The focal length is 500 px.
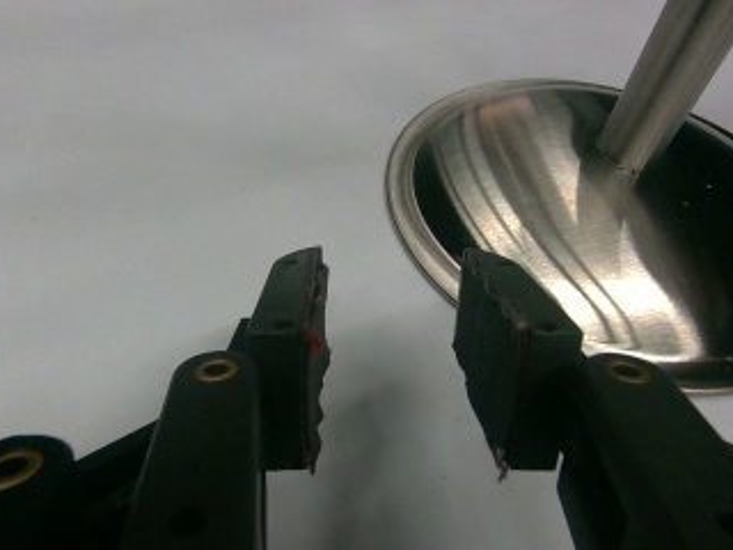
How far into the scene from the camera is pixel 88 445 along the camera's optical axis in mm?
112

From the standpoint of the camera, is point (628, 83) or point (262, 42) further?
point (262, 42)

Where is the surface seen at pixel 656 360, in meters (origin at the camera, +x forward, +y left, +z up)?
(0.134, -0.076, -0.023)

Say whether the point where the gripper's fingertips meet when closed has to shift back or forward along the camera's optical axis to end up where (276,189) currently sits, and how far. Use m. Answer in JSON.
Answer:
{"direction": "forward", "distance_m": 0.059}

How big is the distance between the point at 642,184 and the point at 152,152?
172 millimetres

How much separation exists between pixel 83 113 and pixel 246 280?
0.369 feet

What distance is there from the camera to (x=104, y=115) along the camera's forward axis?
0.633 ft

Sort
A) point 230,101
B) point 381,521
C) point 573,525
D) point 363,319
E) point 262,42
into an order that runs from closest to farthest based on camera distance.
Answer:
point 573,525 → point 381,521 → point 363,319 → point 230,101 → point 262,42

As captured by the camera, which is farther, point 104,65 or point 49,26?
point 49,26

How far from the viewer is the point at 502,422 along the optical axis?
3.12 inches

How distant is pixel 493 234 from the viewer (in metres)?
0.16

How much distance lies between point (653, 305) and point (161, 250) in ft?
0.48

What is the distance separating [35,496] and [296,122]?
16.9 centimetres

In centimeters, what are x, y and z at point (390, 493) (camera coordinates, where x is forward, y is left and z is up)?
(11.0, -0.5, -4.8)

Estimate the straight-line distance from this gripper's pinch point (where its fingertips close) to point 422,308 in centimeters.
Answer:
3.3

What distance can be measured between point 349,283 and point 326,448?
0.161ft

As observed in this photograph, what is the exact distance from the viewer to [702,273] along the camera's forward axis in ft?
0.50

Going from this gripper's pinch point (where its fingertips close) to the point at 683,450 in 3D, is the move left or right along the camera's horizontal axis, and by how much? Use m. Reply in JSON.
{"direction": "right", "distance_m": 0.030}

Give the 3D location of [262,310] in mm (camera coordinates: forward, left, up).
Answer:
(77, 16, -6)

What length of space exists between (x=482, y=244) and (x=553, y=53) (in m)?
0.14

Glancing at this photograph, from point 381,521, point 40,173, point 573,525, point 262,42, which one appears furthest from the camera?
point 262,42

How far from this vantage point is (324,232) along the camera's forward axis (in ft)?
0.52

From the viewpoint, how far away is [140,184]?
169mm

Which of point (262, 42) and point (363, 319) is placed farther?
point (262, 42)

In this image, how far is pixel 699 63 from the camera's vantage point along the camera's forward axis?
0.440 ft

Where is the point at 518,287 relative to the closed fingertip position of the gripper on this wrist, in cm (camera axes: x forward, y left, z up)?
(-2.6, -2.1, 0.0)

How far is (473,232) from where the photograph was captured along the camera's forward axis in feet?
0.52
